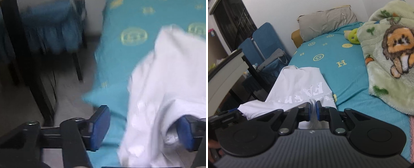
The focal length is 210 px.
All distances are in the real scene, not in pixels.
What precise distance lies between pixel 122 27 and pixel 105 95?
1.015ft

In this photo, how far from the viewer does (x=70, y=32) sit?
0.969 metres

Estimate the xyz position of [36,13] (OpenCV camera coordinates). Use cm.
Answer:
(-30.8, -30.3, 88.5)

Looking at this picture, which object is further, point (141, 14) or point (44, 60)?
point (44, 60)

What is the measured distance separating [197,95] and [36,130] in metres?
0.243

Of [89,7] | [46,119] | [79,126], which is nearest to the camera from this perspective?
[79,126]

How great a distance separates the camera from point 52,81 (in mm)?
1173

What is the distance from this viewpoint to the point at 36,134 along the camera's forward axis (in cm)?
9.2

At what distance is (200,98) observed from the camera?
0.272 m

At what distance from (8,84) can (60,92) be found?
1.325ft

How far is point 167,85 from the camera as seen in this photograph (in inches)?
11.13

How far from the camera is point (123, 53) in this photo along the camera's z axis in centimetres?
52.2

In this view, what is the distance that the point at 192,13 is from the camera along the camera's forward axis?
2.160ft

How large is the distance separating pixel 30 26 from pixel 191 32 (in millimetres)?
715

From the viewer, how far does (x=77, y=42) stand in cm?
100.7

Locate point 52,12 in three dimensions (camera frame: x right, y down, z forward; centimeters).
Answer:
(-23.2, -30.7, 88.6)

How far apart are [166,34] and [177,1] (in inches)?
21.00

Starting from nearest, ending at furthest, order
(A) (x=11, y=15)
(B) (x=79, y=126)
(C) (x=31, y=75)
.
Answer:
1. (B) (x=79, y=126)
2. (A) (x=11, y=15)
3. (C) (x=31, y=75)

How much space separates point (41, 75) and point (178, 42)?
102.0cm

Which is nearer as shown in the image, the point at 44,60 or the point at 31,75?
the point at 31,75

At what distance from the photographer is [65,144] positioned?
85 mm

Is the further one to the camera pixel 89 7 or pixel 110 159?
pixel 89 7

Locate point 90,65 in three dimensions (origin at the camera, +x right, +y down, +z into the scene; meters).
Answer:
(-0.076, -0.104, 1.237)
